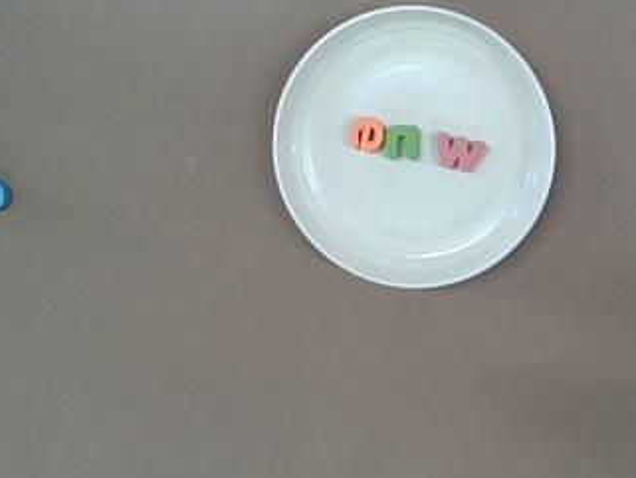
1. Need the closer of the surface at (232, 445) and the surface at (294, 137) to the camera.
surface at (294, 137)
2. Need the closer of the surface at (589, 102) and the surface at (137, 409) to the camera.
surface at (589, 102)
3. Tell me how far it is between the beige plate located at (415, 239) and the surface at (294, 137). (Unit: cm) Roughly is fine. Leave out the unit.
12
